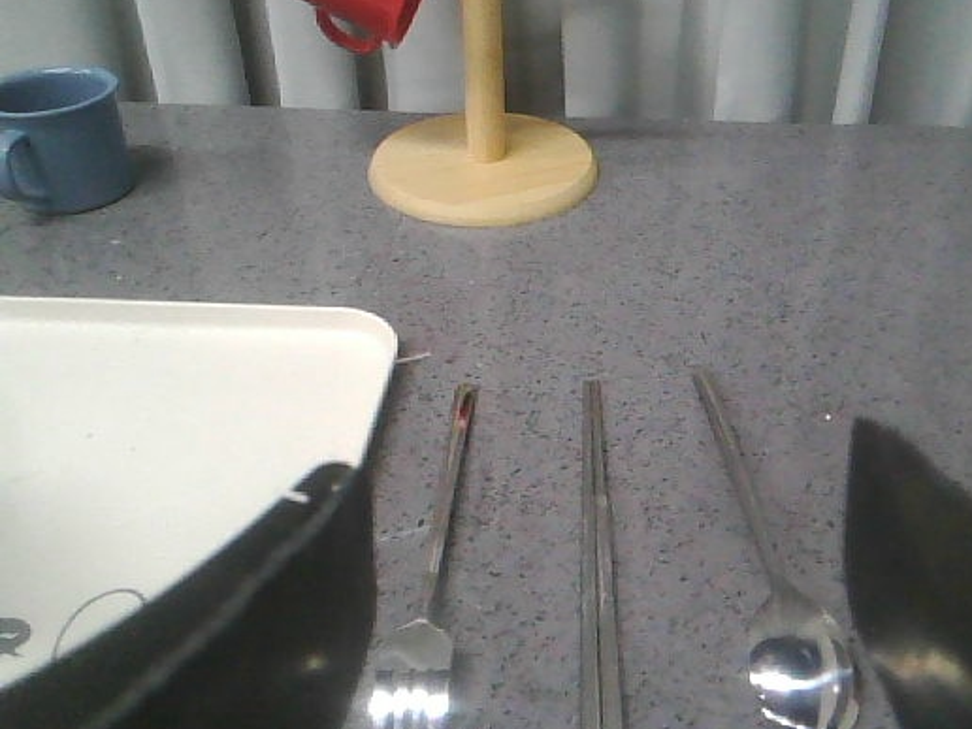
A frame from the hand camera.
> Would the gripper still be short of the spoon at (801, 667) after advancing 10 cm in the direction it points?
yes
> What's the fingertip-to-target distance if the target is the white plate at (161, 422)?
34.6 cm
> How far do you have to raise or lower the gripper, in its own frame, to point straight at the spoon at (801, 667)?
down 16.6 cm
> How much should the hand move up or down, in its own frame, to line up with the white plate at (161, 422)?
down 13.3 cm
